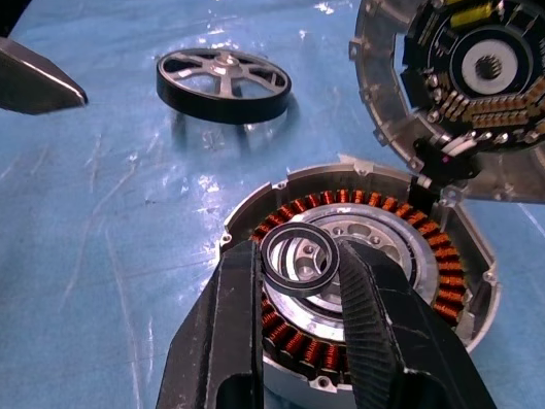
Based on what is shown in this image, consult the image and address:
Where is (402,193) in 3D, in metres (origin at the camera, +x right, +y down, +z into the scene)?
(0.052, -0.004, 0.166)

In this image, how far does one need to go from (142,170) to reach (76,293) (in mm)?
83

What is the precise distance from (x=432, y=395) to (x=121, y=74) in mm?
325

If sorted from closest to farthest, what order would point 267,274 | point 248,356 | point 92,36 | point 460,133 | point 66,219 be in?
point 248,356, point 267,274, point 460,133, point 66,219, point 92,36

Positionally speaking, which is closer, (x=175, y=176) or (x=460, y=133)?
(x=460, y=133)

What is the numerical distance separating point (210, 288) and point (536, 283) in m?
0.145

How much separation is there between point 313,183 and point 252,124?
0.099 metres

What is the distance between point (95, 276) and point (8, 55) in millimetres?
98

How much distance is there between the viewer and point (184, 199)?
21.4 centimetres

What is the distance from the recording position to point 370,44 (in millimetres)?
144

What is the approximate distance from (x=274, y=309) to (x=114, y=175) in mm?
147

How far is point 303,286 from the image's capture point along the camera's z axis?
0.121m

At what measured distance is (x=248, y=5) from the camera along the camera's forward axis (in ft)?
1.299

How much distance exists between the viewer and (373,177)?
0.169 metres

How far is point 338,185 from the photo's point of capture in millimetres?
173

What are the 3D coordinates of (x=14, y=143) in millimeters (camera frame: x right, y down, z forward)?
(-176, -42, 269)

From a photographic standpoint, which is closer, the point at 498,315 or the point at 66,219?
the point at 498,315

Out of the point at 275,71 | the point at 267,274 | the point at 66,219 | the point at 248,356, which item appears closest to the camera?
the point at 248,356

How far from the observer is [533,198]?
0.432 feet

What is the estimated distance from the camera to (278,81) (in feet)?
0.867

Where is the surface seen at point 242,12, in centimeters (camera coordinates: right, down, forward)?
(-2.8, -18.0, 38.5)

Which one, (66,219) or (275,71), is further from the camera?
(275,71)

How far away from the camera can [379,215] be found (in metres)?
0.155
